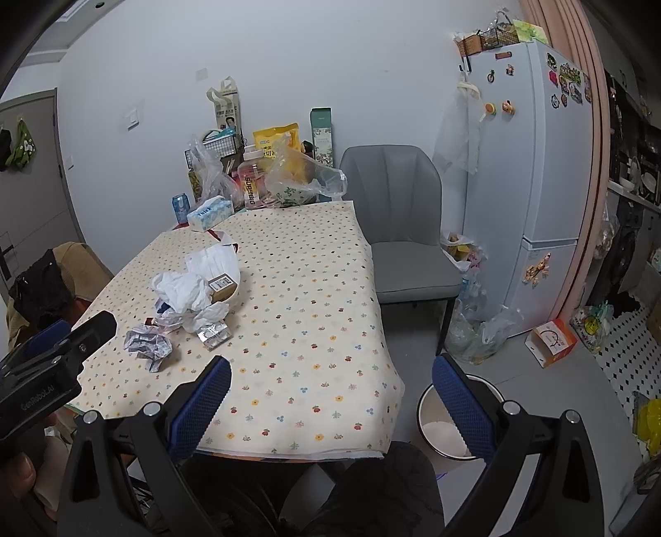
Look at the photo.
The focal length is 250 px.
Query: how far away is the white bin seen at (442, 426) from the camera in this shot
Answer in millimetres.
Result: 657 mm
Query: how far between the white bin seen at (442, 426) and the grey chair seen at (397, 231)
Answer in millimetres.
Result: 870 mm
Query: How far back from the lens is the small brown box seen at (223, 285)? Answer in millimetres.
Result: 347 mm
Query: Distance from camera: which is greater, the white fridge seen at (533, 178) or the grey chair seen at (397, 231)?
Result: the grey chair
